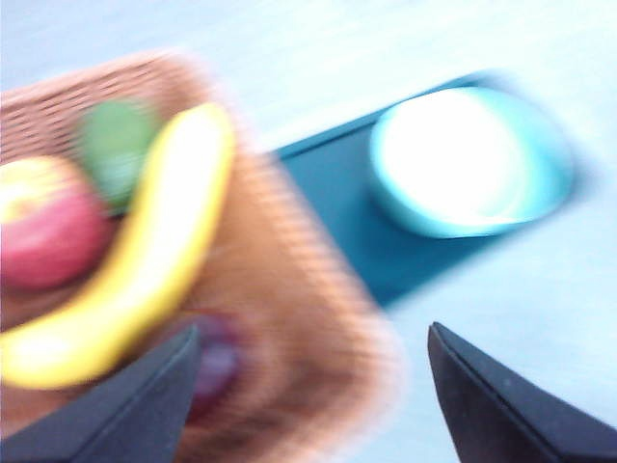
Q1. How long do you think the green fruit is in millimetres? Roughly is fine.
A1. 64mm.

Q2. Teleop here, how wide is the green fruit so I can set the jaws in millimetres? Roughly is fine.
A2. 45mm.

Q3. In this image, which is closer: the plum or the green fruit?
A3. The plum.

